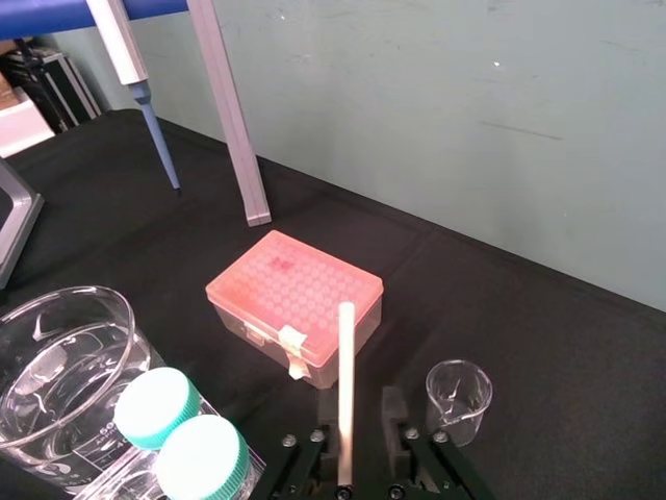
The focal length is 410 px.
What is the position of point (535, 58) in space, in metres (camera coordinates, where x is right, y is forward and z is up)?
(0.257, 0.526, 0.256)

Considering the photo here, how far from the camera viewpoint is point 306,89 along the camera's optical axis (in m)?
0.81

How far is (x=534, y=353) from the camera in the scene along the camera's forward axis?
315mm

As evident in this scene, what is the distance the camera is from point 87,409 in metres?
0.20

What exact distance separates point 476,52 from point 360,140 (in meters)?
0.29

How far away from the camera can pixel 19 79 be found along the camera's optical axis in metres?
1.39

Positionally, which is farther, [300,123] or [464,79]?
[300,123]

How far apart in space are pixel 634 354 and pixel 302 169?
79.2 cm

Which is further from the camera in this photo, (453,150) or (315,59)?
(315,59)

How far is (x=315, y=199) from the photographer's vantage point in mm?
483

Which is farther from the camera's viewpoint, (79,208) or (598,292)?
(79,208)

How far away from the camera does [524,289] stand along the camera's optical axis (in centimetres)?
35.9

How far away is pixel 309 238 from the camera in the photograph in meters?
0.43

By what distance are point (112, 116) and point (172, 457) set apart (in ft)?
2.31

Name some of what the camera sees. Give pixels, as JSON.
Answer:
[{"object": "thermometer", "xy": [346, 396]}, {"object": "small beaker", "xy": [460, 396]}]

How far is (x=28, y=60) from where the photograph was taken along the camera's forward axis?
0.87 m

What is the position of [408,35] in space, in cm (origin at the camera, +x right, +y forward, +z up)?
(10.7, 61.3, 33.2)

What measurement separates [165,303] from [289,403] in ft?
0.54
